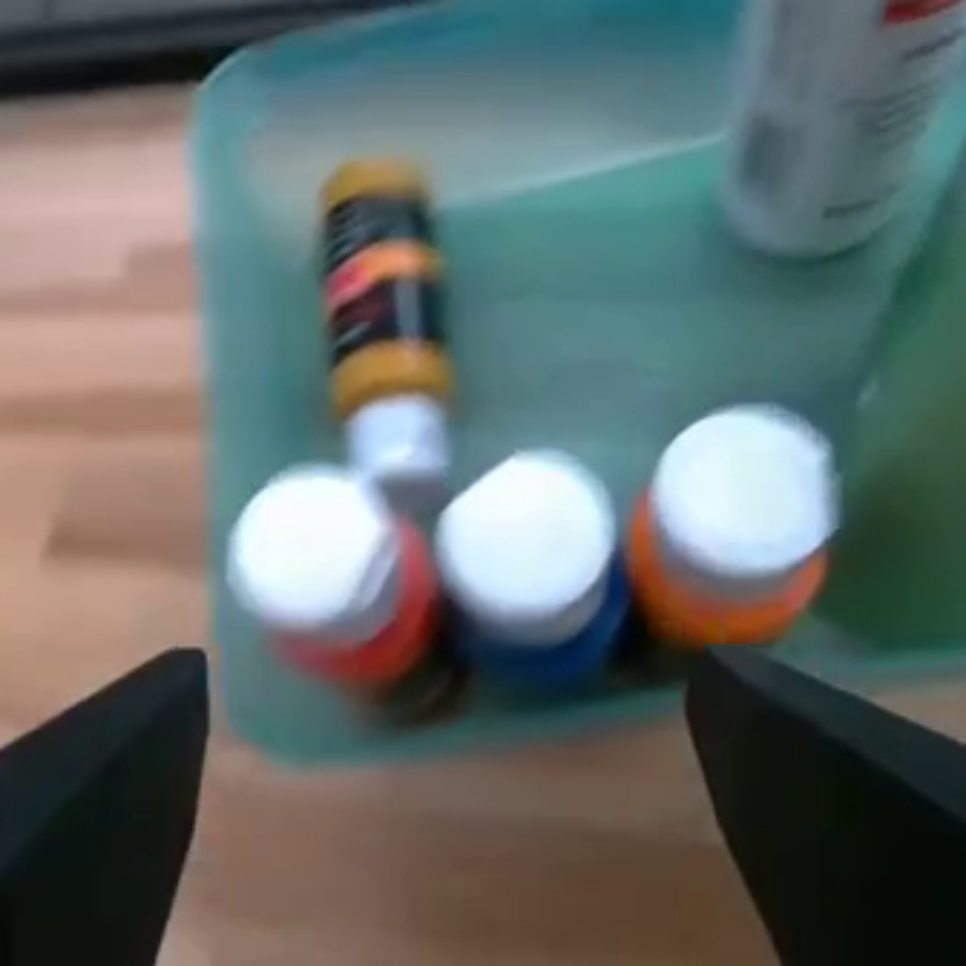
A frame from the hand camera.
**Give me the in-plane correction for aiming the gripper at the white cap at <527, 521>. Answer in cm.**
1.3 right, then 0.3 up

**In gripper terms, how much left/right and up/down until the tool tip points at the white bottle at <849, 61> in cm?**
9.0 right, then 7.7 up

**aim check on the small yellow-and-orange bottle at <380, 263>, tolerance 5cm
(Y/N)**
Y

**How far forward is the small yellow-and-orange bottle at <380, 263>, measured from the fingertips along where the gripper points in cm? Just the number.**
16.5

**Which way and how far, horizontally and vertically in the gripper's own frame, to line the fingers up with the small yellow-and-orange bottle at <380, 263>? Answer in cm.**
1.0 left, then 3.1 up

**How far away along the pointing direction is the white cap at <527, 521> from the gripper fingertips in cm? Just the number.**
4.2

